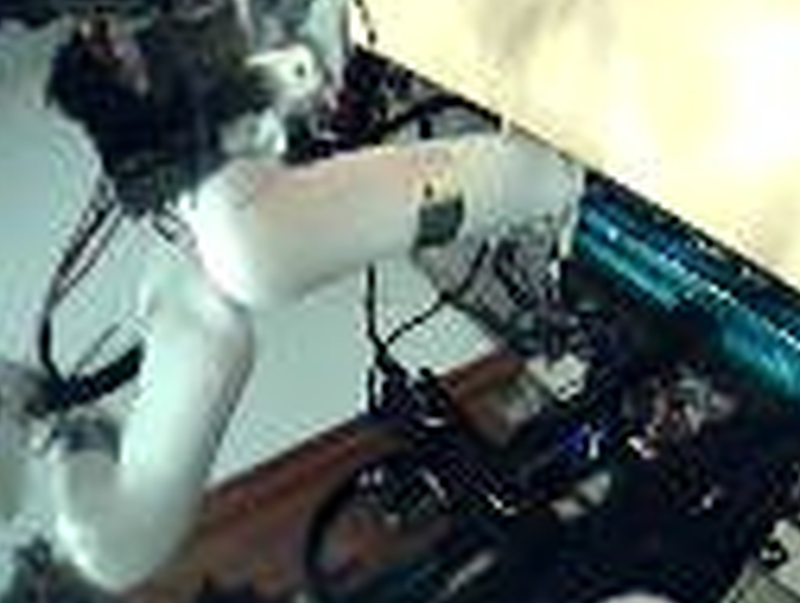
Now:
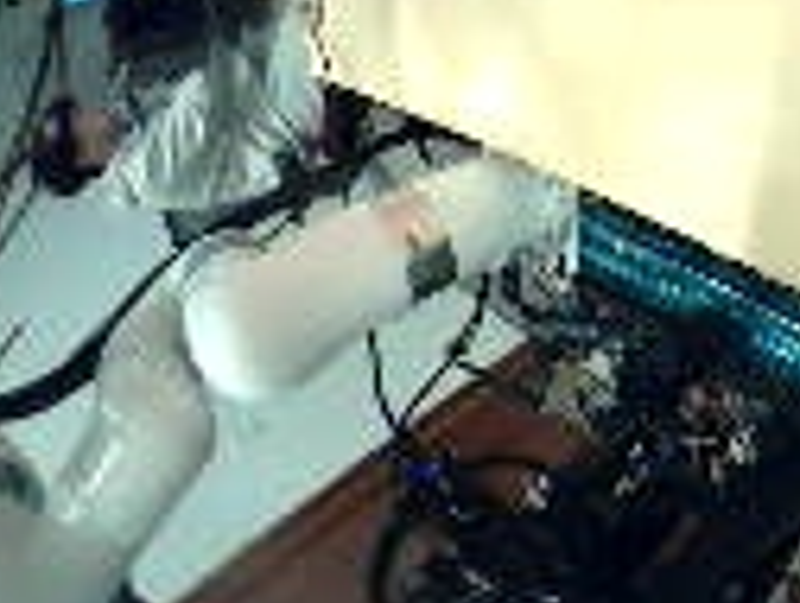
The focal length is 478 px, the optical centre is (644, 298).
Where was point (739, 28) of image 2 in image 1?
[753, 40]
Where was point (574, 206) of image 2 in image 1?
[579, 188]
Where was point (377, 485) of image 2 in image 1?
[324, 469]
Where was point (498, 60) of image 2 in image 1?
[535, 46]
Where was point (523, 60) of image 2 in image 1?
[559, 49]
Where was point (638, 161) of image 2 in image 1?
[647, 149]
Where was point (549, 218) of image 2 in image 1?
[552, 198]
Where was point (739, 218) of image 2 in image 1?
[730, 207]
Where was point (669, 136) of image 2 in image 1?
[679, 128]
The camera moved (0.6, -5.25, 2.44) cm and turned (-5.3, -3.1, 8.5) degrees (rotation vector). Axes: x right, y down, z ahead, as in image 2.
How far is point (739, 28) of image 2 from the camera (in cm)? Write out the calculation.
Same point in image 1: (753, 40)
Lens distortion: too large to triangulate
Depth ≈ 22.7 cm
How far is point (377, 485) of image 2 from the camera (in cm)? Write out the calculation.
Same point in image 1: (324, 469)
Lens distortion: too large to triangulate
Depth ≈ 141.6 cm
